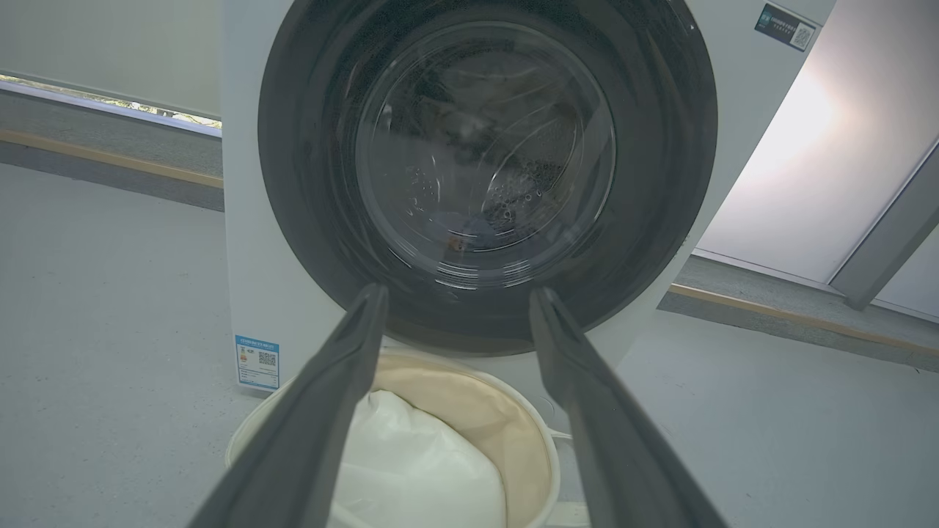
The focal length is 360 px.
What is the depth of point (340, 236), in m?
0.45
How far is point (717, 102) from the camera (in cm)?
39.1
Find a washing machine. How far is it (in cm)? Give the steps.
Location: (490, 147)
Opposite edges: (225, 214), (714, 214)
Apparent span = 714 - 225 = 489 px
Physical span ~ 63.2 cm
Depth = focal length * physical span / apparent span = 360 * 63.2 / 489 = 46.5 cm
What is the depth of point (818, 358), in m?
1.28
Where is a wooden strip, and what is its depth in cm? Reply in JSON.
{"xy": [79, 151], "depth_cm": 112.2}
